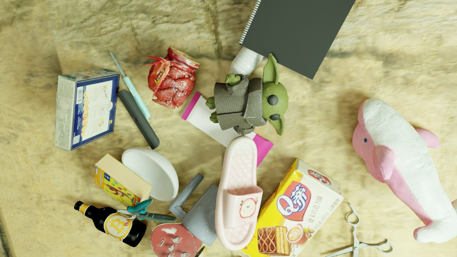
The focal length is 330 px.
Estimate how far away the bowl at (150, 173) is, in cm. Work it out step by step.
Opposite edges: (130, 148), (173, 199)
Real size ≈ 14.9 cm
Size in pixels = √((173 - 130)² + (199 - 148)²) = 67 px
Distance = focal length · real size / size in pixels = 330 · 14.9 / 67 = 73.4 cm
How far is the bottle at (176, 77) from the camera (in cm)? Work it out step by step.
Opposite edges: (171, 46), (171, 108)
Real size ≈ 12.3 cm
Size in pixels = 108 - 46 = 62 px
Distance = focal length · real size / size in pixels = 330 · 12.3 / 62 = 65.5 cm
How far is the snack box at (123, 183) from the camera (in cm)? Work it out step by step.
Opposite edges: (96, 162), (146, 200)
Real size ≈ 14.2 cm
Size in pixels = √((146 - 96)² + (200 - 162)²) = 63 px
Distance = focal length · real size / size in pixels = 330 · 14.2 / 63 = 74.4 cm
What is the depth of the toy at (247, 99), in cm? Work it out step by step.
Opposite edges: (206, 100), (288, 100)
Real size ≈ 15.5 cm
Size in pixels = 288 - 206 = 82 px
Distance = focal length · real size / size in pixels = 330 · 15.5 / 82 = 62.4 cm
